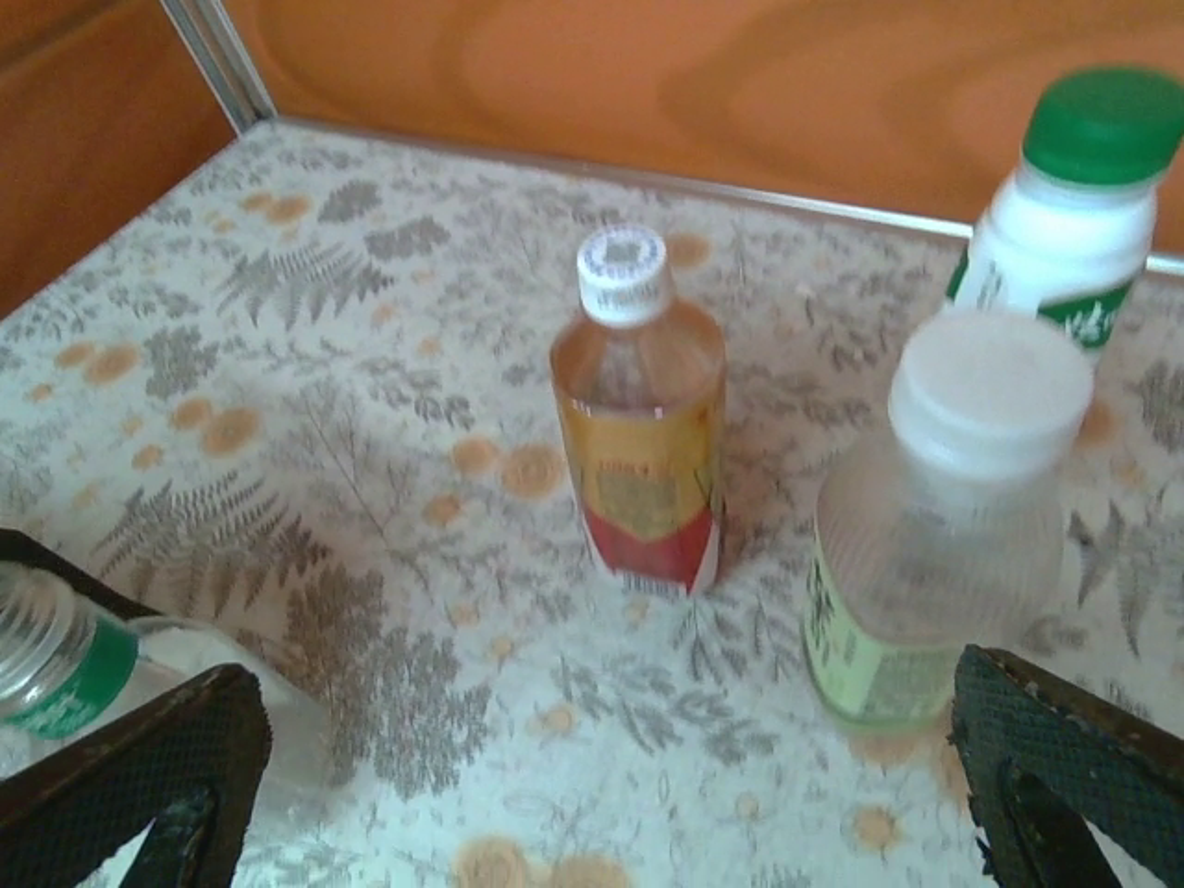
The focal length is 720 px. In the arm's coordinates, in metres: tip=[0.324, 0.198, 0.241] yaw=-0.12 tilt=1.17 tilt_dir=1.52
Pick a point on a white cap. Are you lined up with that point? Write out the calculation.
White cap: pixel (992, 387)
Where the gripper would land, going straight down: below the picture
Offset right in the picture: about 0.081 m
Offset up in the picture: about 0.073 m
Picture right, in the arm's axes = (cos(yaw), sin(yaw)) = (cos(-0.12), sin(-0.12)) = (0.993, -0.120)
Picture up, in the arm's axes = (-sin(yaw), cos(yaw)) = (0.120, 0.993)
Move = offset right * picture right + offset up * picture up = 0.081 * (0.993, -0.120) + 0.073 * (0.120, 0.993) = (0.089, 0.063) m
Goal = tip + move = (0.324, 0.198) + (0.089, 0.063) = (0.413, 0.261) m
Length of the move = sqrt(0.089^2 + 0.063^2) = 0.109 m
Lined up (within 0.02 m)? 0.109 >= 0.02, so no
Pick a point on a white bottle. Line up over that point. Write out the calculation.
White bottle: pixel (1059, 248)
Where the gripper would land, going straight down: below the picture
Offset right in the picture: about 0.136 m
Offset up in the picture: about 0.155 m
Picture right, in the arm's axes = (cos(yaw), sin(yaw)) = (cos(-0.12), sin(-0.12)) = (0.993, -0.120)
Picture up, in the arm's axes = (-sin(yaw), cos(yaw)) = (0.120, 0.993)
Move = offset right * picture right + offset up * picture up = 0.136 * (0.993, -0.120) + 0.155 * (0.120, 0.993) = (0.154, 0.138) m
Goal = tip + move = (0.324, 0.198) + (0.154, 0.138) = (0.478, 0.336) m
Length of the move = sqrt(0.154^2 + 0.138^2) = 0.207 m
Lined up already (within 0.02 m)? 0.207 >= 0.02, so no
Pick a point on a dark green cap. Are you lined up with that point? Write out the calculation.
Dark green cap: pixel (1107, 124)
Where the gripper would land, going straight down: below the picture
Offset right in the picture: about 0.142 m
Offset up in the picture: about 0.162 m
Picture right, in the arm's axes = (cos(yaw), sin(yaw)) = (cos(-0.12), sin(-0.12)) = (0.993, -0.120)
Picture up, in the arm's axes = (-sin(yaw), cos(yaw)) = (0.120, 0.993)
Move = offset right * picture right + offset up * picture up = 0.142 * (0.993, -0.120) + 0.162 * (0.120, 0.993) = (0.160, 0.144) m
Goal = tip + move = (0.324, 0.198) + (0.160, 0.144) = (0.484, 0.342) m
Length of the move = sqrt(0.160^2 + 0.144^2) = 0.215 m
Lined up (within 0.02 m)? 0.215 >= 0.02, so no
